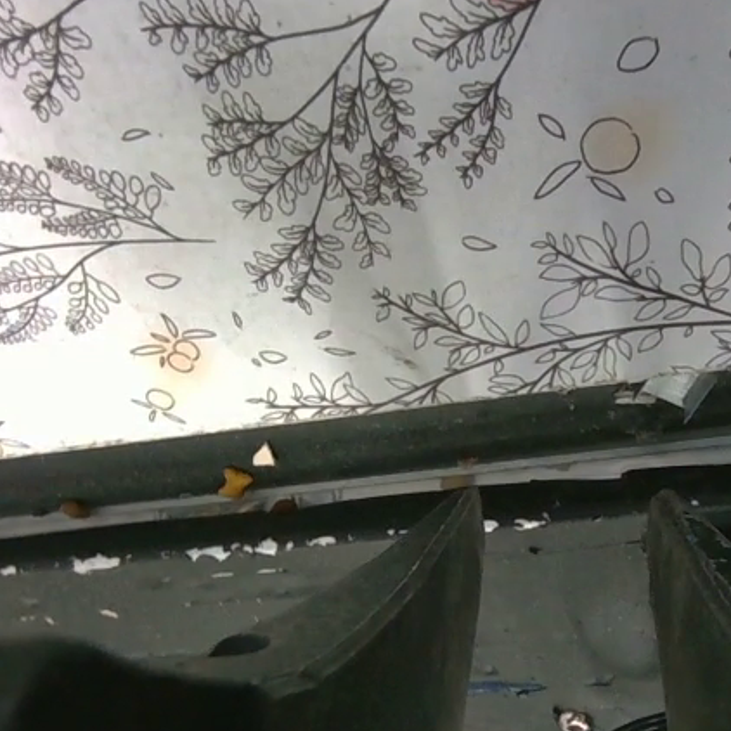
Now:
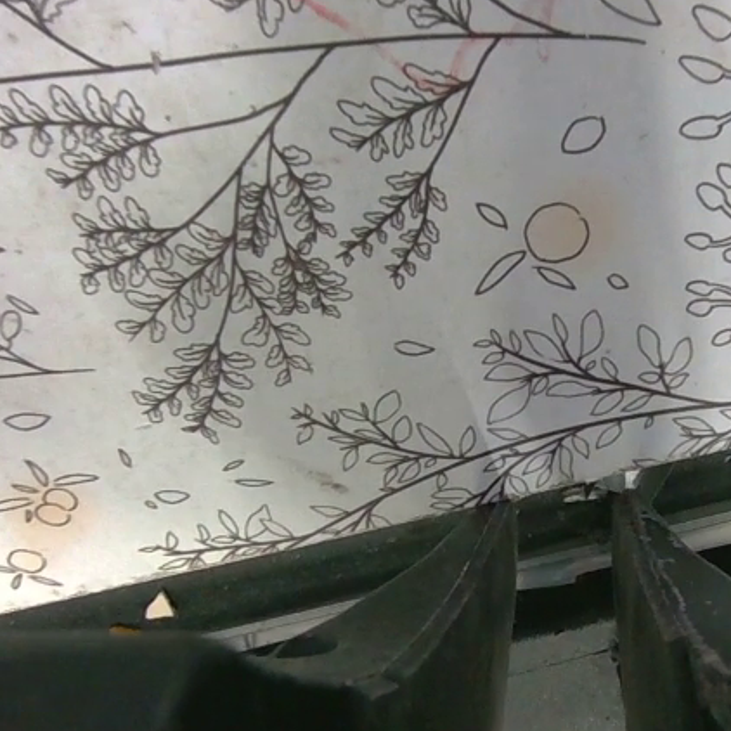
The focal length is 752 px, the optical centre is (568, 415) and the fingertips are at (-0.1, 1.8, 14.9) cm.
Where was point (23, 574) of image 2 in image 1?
[157, 410]
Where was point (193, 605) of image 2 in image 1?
[291, 458]
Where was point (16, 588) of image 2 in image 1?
[152, 421]
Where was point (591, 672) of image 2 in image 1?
[624, 560]
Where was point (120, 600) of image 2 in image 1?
[232, 444]
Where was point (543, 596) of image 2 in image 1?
[588, 487]
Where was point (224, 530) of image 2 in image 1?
[313, 391]
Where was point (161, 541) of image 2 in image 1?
[264, 395]
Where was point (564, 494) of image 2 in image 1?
[615, 396]
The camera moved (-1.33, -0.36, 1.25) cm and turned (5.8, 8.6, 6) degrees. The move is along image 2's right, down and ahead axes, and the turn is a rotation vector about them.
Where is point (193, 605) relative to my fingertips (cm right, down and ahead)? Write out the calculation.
Same point in image 1: (291, 458)
Lens distortion: small, but the point shifts too little to triangulate reliably
Depth by eye: about 16.2 cm
Right of the camera = (x - centre x) * depth / focal length = (193 - 568) * 16.2 / 752 = -8.1 cm
Down from the camera = (y - centre y) * depth / focal length = (605 - 415) * 16.2 / 752 = 4.1 cm
From the fingertips = (right, down, depth) - fingertips = (-8.1, 4.1, 16.2) - (-0.1, 1.8, 14.9) = (-8.0, 2.3, 1.3) cm
Between the fingers? no
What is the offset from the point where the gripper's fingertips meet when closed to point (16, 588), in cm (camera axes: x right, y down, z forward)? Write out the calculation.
Same point in image 1: (152, 421)
Lens distortion: small, but the point shifts too little to triangulate reliably
Depth by eye: about 13.2 cm
Right of the camera = (x - centre x) * depth / focal length = (16 - 568) * 13.2 / 752 = -9.7 cm
Down from the camera = (y - centre y) * depth / focal length = (588 - 415) * 13.2 / 752 = 3.0 cm
From the fingertips = (right, down, depth) - fingertips = (-9.7, 3.0, 13.2) - (-0.1, 1.8, 14.9) = (-9.6, 1.2, -1.7) cm
Between the fingers? no
